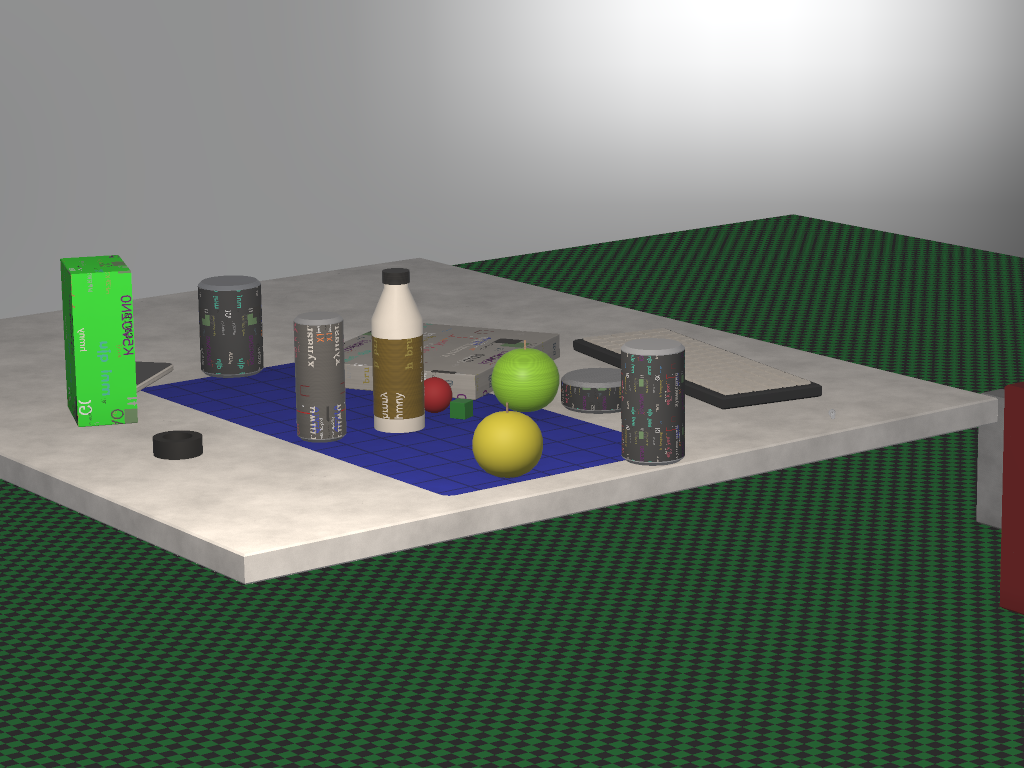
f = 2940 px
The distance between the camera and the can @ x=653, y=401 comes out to 301 cm.
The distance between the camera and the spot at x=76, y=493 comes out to 299 cm.
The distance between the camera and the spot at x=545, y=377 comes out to 323 cm.
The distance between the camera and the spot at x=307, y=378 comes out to 313 cm.
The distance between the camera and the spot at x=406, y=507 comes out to 288 cm.
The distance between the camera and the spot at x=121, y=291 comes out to 321 cm.
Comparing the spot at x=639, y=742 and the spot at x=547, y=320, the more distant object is the spot at x=639, y=742.
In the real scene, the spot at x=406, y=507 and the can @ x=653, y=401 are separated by 30 cm, point to point.
